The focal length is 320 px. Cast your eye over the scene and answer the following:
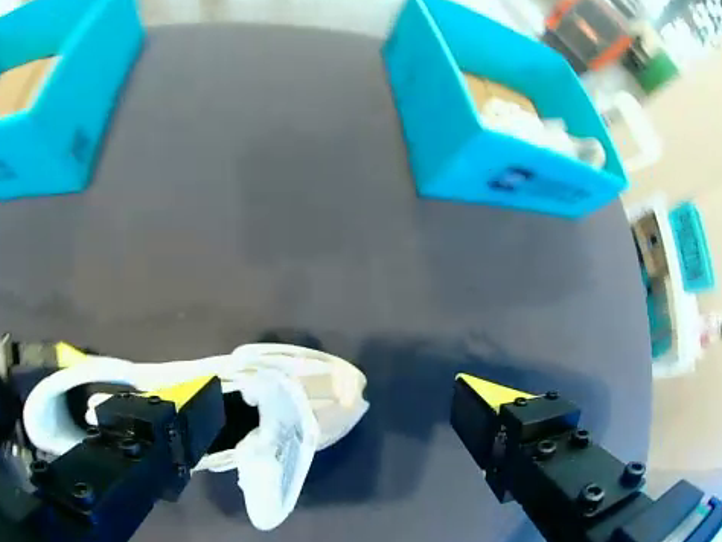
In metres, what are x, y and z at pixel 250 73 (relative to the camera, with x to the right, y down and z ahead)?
(-0.148, -0.271, 0.361)

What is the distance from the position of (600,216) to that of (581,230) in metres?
0.123

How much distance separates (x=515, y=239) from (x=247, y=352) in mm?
384

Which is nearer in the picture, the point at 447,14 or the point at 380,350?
the point at 380,350

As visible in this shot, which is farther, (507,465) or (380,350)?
(380,350)

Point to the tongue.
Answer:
[279,460]

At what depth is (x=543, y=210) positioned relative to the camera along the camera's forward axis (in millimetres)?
459

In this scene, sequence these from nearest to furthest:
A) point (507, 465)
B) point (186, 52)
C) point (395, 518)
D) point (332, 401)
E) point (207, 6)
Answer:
point (507, 465), point (332, 401), point (395, 518), point (186, 52), point (207, 6)

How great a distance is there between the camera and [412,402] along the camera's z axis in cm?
32.0

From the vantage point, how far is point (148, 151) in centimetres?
29.2

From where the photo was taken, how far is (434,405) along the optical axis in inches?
12.89

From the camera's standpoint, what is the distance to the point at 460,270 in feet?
1.253

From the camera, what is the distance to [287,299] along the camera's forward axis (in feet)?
1.009

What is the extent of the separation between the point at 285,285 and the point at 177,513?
0.272 meters

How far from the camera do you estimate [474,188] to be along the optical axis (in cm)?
37.8

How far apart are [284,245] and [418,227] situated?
0.160 metres

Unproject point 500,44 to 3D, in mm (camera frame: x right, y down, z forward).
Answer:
(261, -404, 433)

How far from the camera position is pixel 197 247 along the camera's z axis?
11.41 inches
